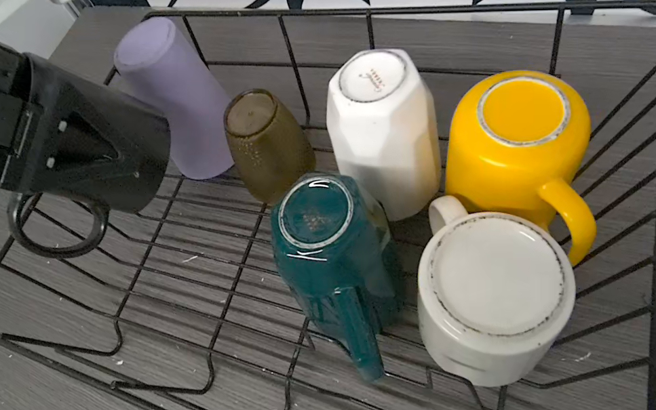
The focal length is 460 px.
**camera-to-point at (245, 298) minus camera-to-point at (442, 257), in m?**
0.136 meters.

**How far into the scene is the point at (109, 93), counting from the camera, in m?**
0.305 meters.

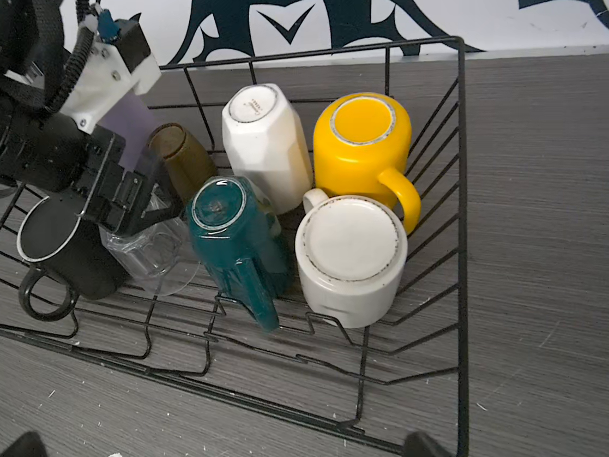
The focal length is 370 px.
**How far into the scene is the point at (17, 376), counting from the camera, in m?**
0.381 meters.

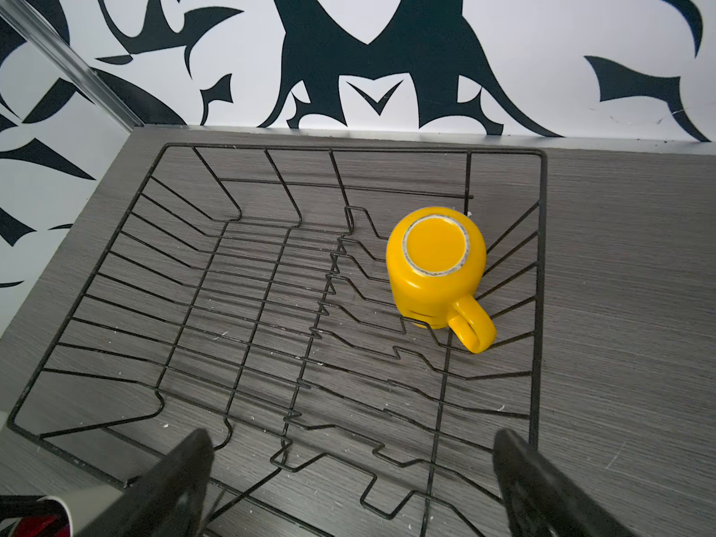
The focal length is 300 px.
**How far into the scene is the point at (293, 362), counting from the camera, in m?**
0.360 meters.

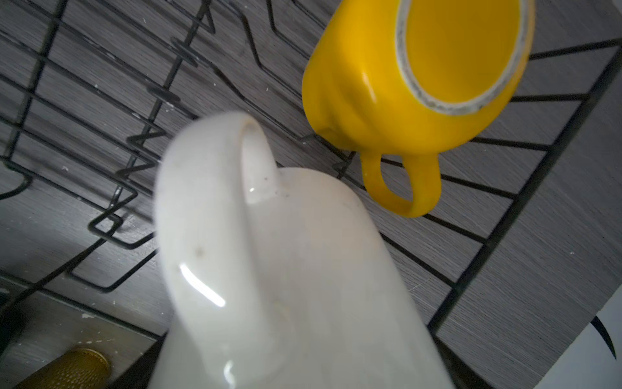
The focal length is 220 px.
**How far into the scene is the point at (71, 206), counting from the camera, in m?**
0.190 meters.

